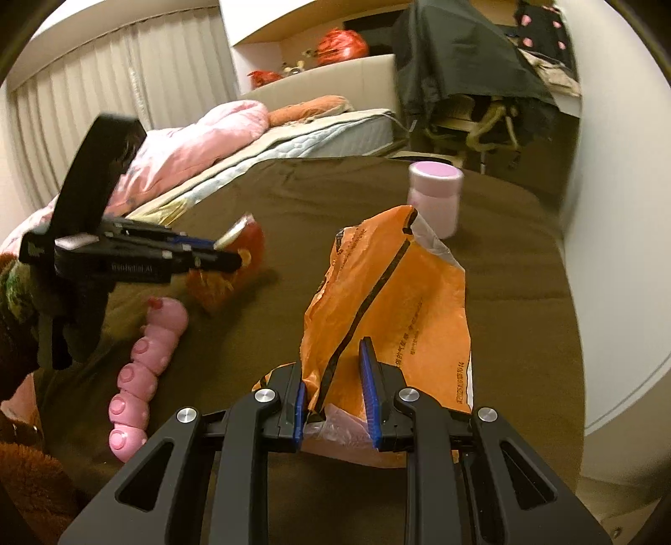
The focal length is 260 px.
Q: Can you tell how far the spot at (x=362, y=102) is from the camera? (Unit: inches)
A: 46 inches
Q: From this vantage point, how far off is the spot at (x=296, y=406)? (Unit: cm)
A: 8 centimeters
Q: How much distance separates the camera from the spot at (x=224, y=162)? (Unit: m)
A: 0.65 meters
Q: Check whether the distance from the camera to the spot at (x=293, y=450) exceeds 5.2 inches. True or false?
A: false
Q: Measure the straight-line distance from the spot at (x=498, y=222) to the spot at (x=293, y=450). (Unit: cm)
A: 30 centimeters
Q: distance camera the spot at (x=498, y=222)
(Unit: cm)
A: 25 centimeters
